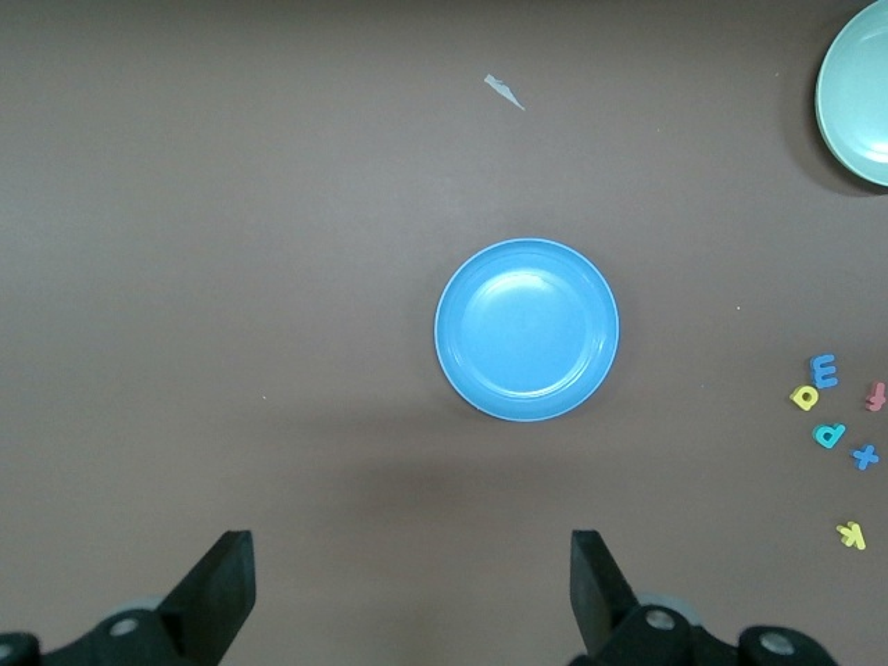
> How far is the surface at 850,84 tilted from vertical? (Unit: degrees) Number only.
86
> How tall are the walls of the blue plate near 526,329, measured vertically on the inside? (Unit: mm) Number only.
16
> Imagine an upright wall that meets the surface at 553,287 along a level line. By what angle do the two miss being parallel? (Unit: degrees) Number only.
86
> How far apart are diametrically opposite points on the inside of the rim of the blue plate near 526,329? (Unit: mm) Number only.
183
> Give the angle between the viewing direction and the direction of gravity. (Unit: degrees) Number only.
5
